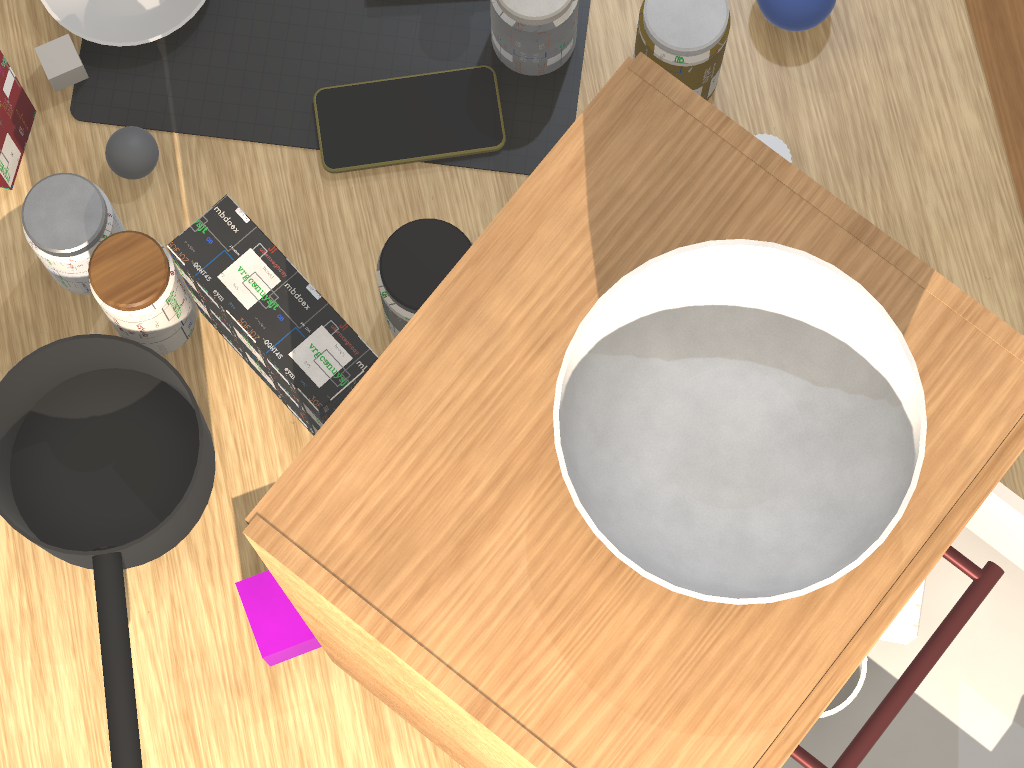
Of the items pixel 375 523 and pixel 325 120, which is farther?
pixel 325 120

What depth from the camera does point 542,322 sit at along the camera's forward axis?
1.286m

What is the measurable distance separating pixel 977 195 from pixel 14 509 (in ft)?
2.650

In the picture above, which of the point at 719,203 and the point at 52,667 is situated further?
the point at 52,667

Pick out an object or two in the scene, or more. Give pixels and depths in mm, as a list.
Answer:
- box [270,313]: 1730 mm
- ball [132,152]: 1917 mm

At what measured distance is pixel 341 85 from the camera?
1.963 m

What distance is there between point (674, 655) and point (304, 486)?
0.698 feet

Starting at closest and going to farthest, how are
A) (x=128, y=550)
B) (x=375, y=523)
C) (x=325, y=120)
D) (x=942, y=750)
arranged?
(x=375, y=523) → (x=942, y=750) → (x=128, y=550) → (x=325, y=120)

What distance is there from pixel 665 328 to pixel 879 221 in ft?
2.352

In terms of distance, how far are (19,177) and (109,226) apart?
154 mm

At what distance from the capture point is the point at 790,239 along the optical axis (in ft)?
4.251

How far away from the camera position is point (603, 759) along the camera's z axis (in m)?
1.235

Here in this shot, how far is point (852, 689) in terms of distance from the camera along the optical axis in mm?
1440

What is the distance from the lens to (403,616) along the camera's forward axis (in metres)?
1.251

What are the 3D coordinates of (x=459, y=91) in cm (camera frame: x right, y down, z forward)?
(-4.3, -23.8, 196.0)

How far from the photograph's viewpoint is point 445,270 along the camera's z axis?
1.802 meters

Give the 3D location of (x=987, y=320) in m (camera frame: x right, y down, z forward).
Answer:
(0.254, -0.034, 1.285)

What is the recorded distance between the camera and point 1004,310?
1930 mm
